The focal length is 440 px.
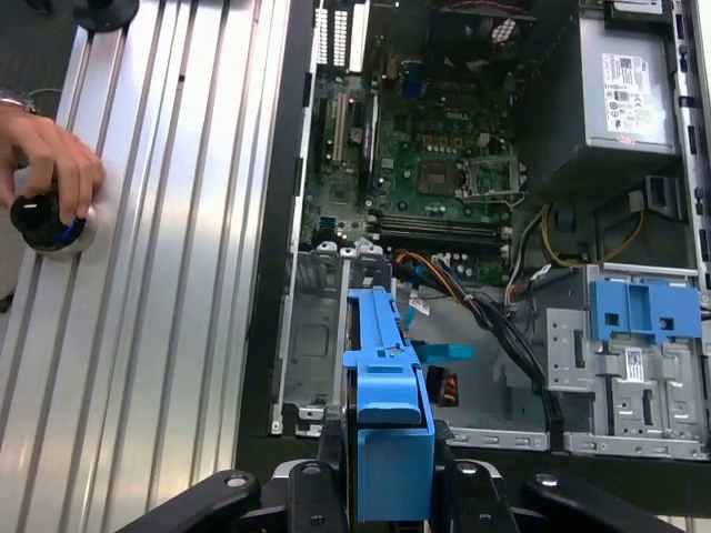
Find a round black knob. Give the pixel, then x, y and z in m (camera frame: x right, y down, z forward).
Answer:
[44, 222], at (-0.312, -0.051, 0.441)

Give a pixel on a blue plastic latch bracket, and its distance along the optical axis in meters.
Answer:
[644, 315], 0.328 meters

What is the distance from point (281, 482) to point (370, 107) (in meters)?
0.401

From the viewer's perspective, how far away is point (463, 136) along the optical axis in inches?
20.51

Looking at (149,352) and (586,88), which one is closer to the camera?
(586,88)

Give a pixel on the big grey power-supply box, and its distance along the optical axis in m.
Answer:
(622, 100), 0.380 m

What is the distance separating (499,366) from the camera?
42.4 centimetres

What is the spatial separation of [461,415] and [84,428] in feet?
1.282

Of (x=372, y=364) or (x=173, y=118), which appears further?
(x=173, y=118)

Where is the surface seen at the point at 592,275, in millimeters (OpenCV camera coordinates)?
(186, 2, 341)

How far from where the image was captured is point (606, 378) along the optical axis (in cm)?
32.4

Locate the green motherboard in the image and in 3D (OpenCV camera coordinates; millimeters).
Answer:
[434, 168], at (94, -121, 510)

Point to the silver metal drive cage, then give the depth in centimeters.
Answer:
(316, 332), 47.6 centimeters

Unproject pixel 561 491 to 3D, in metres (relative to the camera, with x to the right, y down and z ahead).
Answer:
(0.050, 0.053, 0.106)

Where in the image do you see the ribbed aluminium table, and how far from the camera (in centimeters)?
[168,278], 48.3 centimeters

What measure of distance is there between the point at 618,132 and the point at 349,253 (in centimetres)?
25.5

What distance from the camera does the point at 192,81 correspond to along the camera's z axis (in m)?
0.540

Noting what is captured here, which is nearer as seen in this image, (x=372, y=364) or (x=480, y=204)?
(x=372, y=364)

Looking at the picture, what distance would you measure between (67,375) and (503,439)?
16.89 inches

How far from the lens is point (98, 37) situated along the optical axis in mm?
547

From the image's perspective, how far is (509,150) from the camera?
51.8 centimetres

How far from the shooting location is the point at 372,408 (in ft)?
0.406

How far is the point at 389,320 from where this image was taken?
196mm
